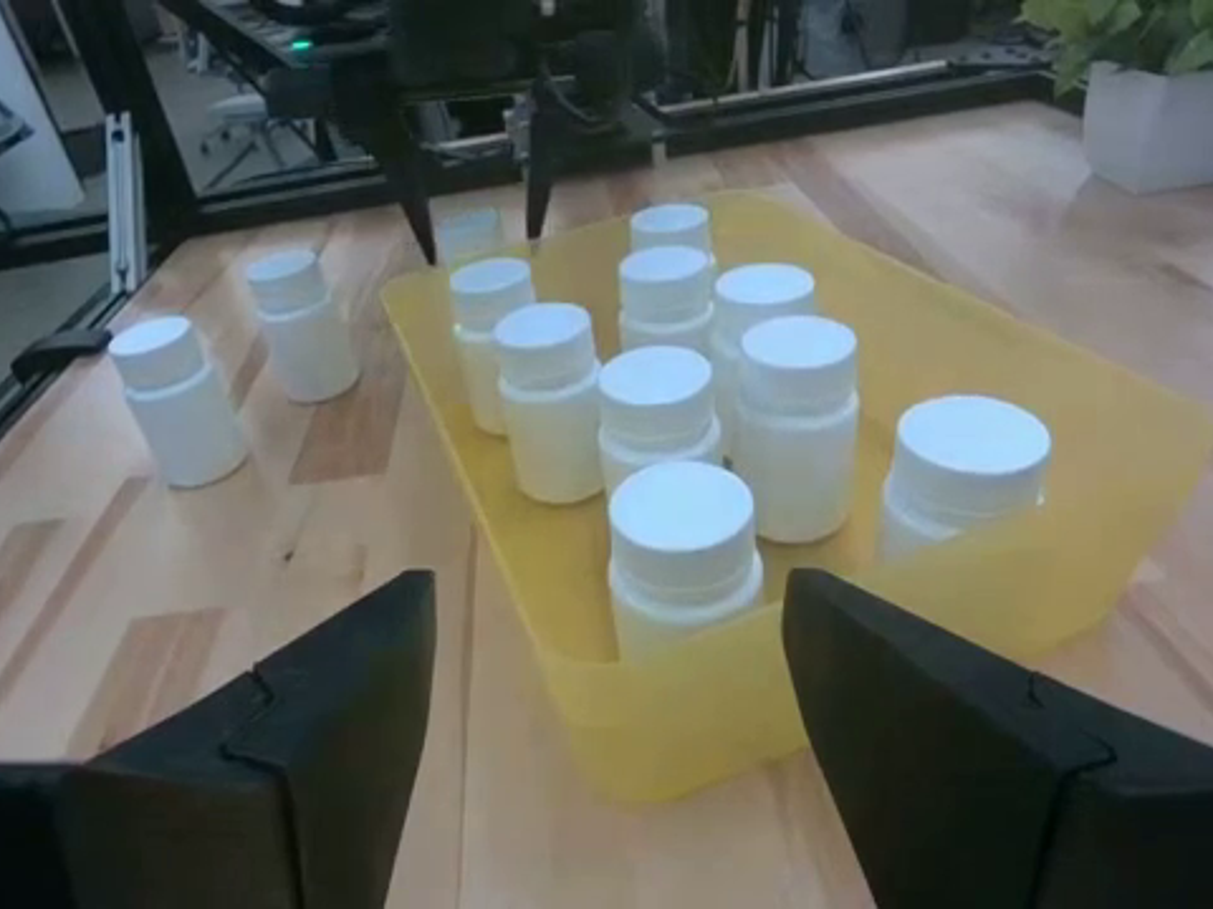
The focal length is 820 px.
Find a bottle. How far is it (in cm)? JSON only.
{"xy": [797, 369], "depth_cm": 24.9}
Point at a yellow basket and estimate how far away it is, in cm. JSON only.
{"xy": [678, 718], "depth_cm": 19.4}
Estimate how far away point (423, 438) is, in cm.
38.6
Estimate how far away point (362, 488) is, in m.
0.36
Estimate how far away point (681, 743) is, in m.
0.20
